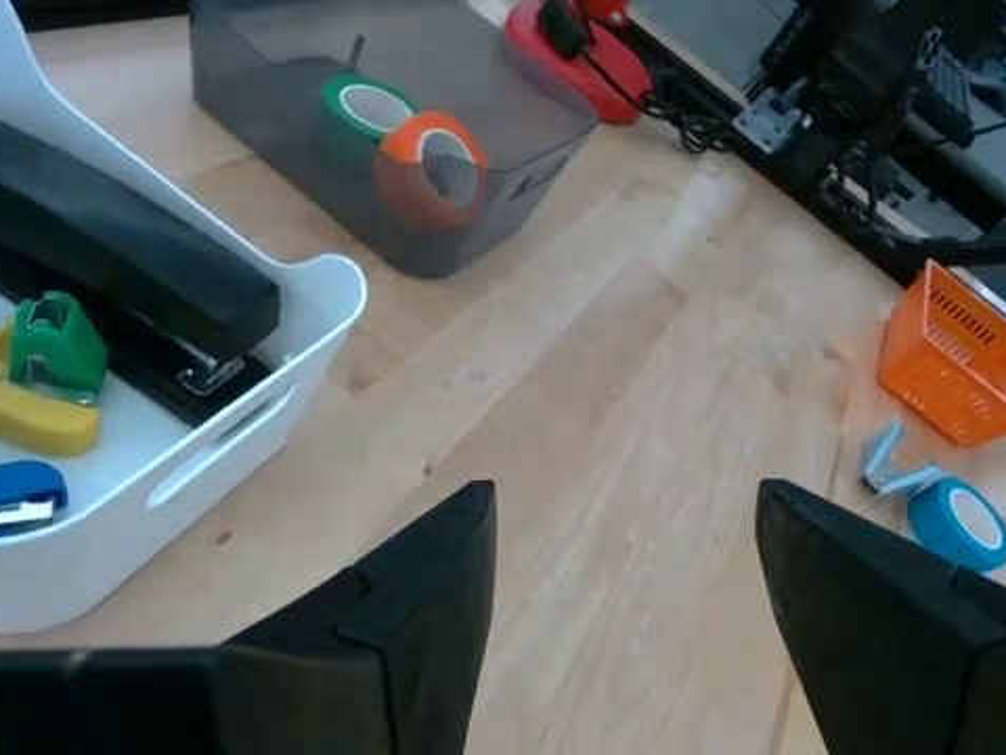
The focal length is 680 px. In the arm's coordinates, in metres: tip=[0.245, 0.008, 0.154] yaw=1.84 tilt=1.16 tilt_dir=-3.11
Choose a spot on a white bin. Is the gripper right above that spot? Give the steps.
White bin: pixel (17, 584)
Going straight down, the gripper lands at: (345, 751)
Gap right in the picture ≈ -0.094 m
Gap up in the picture ≈ 0.012 m
Picture right, in the arm's axes = (cos(yaw), sin(yaw)) = (cos(1.84), sin(1.84)) = (-0.266, 0.964)
Picture up, in the arm's axes = (-sin(yaw), cos(yaw)) = (-0.964, -0.266)
Move = gap right * picture right + gap up * picture up = -0.094 * (-0.266, 0.964) + 0.012 * (-0.964, -0.266) = (0.013, -0.094) m
Goal = tip + move = (0.245, 0.008) + (0.013, -0.094) = (0.258, -0.086) m
Distance to move = sqrt(0.013^2 + (-0.094)^2) = 0.095 m
Lined up (within 0.02 m)? 0.095 >= 0.02, so no
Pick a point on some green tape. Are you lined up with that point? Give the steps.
Green tape: pixel (367, 105)
Going straight down, the gripper lands at: (345, 751)
Gap right in the picture ≈ -0.068 m, ignoring height (the point only appears right of the landing spot because of the viewpoint)
Gap up in the picture ≈ 0.322 m
Picture right, in the arm's axes = (cos(yaw), sin(yaw)) = (cos(1.84), sin(1.84)) = (-0.266, 0.964)
Picture up, in the arm's axes = (-sin(yaw), cos(yaw)) = (-0.964, -0.266)
Move = gap right * picture right + gap up * picture up = -0.068 * (-0.266, 0.964) + 0.322 * (-0.964, -0.266) = (-0.292, -0.151) m
Goal = tip + move = (0.245, 0.008) + (-0.292, -0.151) = (-0.047, -0.143) m
Distance to move = sqrt((-0.292)^2 + (-0.151)^2) = 0.329 m
Lined up (within 0.02 m)? 0.329 >= 0.02, so no
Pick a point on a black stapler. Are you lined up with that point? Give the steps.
Black stapler: pixel (17, 210)
Going straight down, the gripper lands at: (345, 751)
Gap right in the picture ≈ -0.150 m
Gap up in the picture ≈ 0.129 m
Picture right, in the arm's axes = (cos(yaw), sin(yaw)) = (cos(1.84), sin(1.84)) = (-0.266, 0.964)
Picture up, in the arm's axes = (-sin(yaw), cos(yaw)) = (-0.964, -0.266)
Move = gap right * picture right + gap up * picture up = -0.150 * (-0.266, 0.964) + 0.129 * (-0.964, -0.266) = (-0.084, -0.179) m
Goal = tip + move = (0.245, 0.008) + (-0.084, -0.179) = (0.161, -0.171) m
Distance to move = sqrt((-0.084)^2 + (-0.179)^2) = 0.198 m
Lined up (within 0.02 m)? 0.198 >= 0.02, so no
